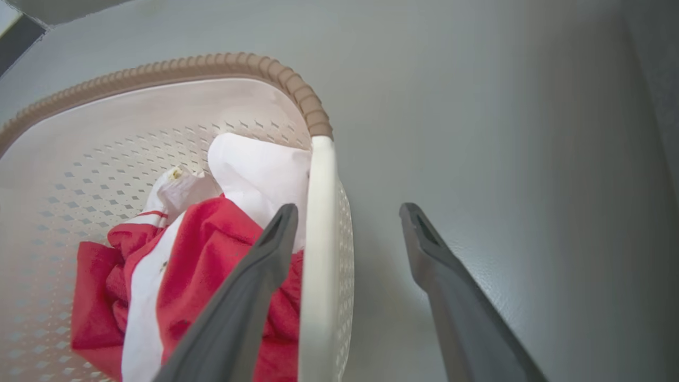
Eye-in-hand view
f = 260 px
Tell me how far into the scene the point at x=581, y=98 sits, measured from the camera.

189 millimeters.

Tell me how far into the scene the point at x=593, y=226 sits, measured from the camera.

166 millimeters.

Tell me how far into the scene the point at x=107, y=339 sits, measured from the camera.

188 millimeters.

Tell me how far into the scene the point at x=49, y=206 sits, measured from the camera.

204 millimeters.

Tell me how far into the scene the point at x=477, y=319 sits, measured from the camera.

61 millimeters.

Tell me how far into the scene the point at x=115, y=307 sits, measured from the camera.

194 millimeters.

